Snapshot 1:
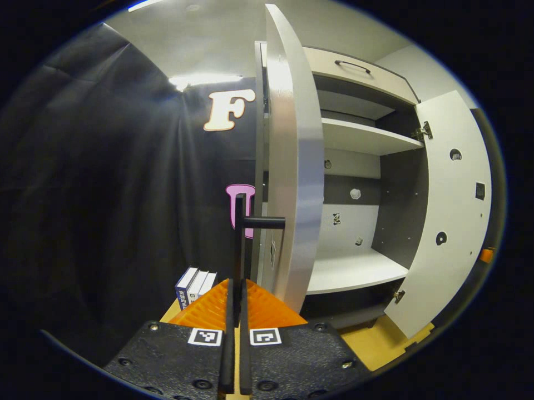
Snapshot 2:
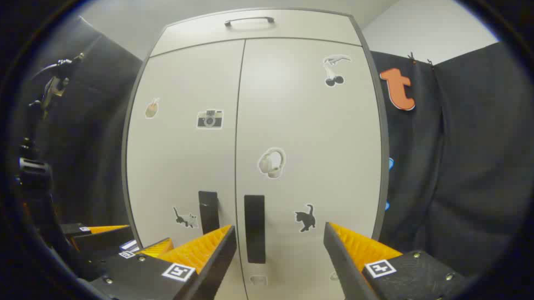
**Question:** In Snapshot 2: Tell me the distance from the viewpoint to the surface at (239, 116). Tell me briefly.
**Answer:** About 24.0 centimetres from the camera.

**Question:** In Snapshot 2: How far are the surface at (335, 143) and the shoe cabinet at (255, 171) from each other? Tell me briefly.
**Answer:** About 11.6 centimetres apart.

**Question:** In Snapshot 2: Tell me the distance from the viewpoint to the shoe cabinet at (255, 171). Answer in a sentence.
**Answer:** The camera is 23.1 centimetres from the shoe cabinet at (255, 171).

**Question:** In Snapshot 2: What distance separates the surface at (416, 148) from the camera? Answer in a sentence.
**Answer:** The depth is 42.3 centimetres.

